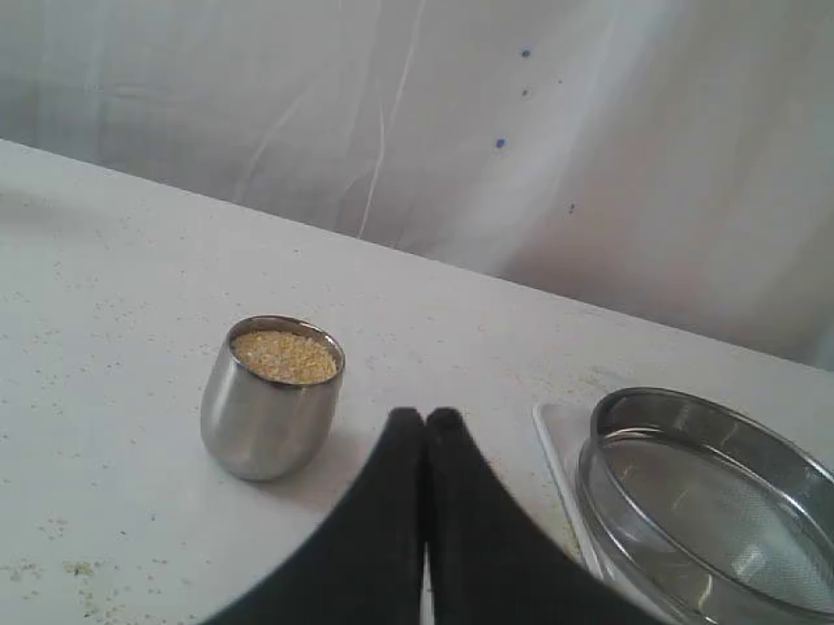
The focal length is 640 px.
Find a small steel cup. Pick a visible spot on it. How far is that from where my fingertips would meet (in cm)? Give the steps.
Where the fingertips would meet: at (423, 454), depth ≈ 12.0 cm
Small steel cup: at (265, 429), depth ≈ 32.9 cm
Forward = object depth − fingertip depth = 32.9 − 12.0 = 20.9 cm
Right of the fingertips ≈ -7.8 cm
Down from the fingertips ≈ 4.2 cm
Total distance = √(forward² + right² + down²) = √(20.9² + (-7.8)² + 4.2²) = 22.7 cm
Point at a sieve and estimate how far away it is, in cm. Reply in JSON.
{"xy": [710, 511], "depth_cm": 48.6}
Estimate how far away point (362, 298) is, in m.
0.61
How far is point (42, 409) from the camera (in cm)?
36.5
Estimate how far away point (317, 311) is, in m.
0.56
